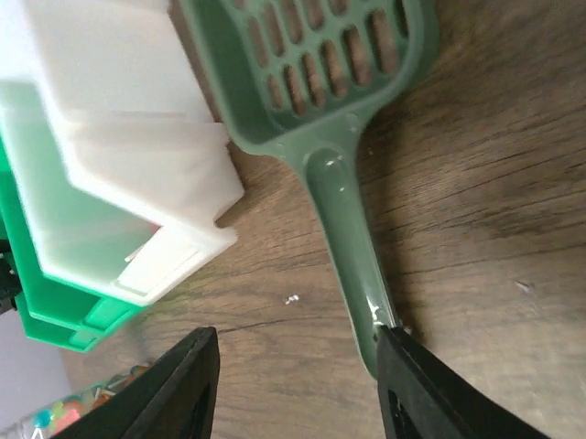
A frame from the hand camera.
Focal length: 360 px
Input: Identify the one closer to the camera: point x=476, y=62 or point x=262, y=336.
Output: point x=476, y=62
Input: Tell me how far into the scene point x=135, y=307 sits, measured from the camera. Give it in millimeters. Roughly is fine. Digits only.
Output: 247
Input: does point x=530, y=99 exceed 70 millimetres in distance from the camera
Answer yes or no.
Output: yes
Input: Depth of point x=210, y=323 from the viewer? Give it in millimeters. Roughly is fine. Digits only.
Output: 246
Input: distance from camera to point x=103, y=127? Give it in millimeters. Roughly is fine. Digits only.
Output: 142
